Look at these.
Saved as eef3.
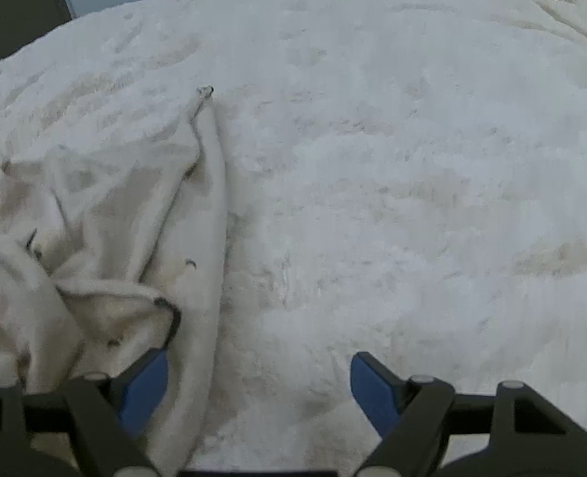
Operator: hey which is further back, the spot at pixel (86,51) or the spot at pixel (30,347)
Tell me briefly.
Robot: The spot at pixel (86,51), I'd say.
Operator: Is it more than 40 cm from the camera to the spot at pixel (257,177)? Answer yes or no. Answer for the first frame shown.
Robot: no
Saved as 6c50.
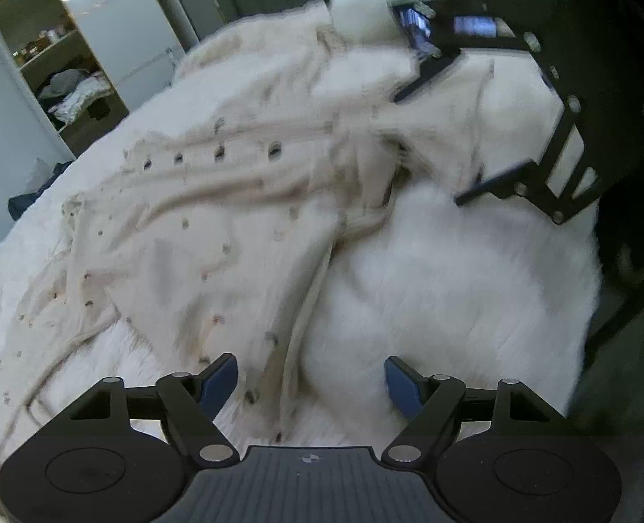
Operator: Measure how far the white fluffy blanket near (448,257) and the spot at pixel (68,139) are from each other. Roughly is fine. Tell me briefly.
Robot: 221 cm or so.
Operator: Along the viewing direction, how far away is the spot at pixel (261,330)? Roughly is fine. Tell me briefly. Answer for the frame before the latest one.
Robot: Estimated at 21 cm.
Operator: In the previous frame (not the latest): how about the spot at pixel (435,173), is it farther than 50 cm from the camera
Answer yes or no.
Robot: no
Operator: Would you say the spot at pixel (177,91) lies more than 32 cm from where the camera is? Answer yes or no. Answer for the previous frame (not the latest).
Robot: yes
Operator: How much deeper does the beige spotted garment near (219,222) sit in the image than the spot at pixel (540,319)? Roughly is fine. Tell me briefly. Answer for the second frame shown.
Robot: Close to 10 cm.
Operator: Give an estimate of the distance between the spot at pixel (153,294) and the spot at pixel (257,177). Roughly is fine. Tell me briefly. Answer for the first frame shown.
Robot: Somewhere around 15 cm.
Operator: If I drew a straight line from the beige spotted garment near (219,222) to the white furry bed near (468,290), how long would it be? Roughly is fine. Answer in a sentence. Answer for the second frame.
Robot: That's roughly 19 cm.
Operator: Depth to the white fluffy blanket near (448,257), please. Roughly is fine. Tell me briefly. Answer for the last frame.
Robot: About 18 cm from the camera.
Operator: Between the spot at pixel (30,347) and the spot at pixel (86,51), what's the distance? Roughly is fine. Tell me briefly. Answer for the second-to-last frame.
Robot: 78 cm
